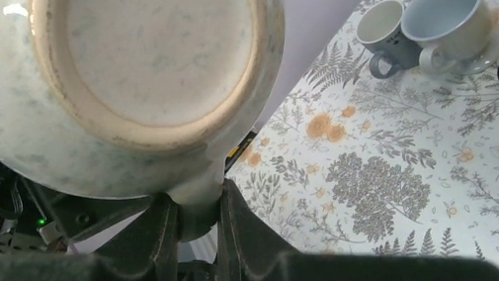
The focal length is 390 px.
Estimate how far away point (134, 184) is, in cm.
10.1
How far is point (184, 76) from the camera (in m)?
0.086
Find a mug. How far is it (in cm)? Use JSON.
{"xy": [378, 33], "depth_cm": 51.8}
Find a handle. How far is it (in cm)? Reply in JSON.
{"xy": [374, 63], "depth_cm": 51.1}
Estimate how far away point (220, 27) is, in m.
0.085
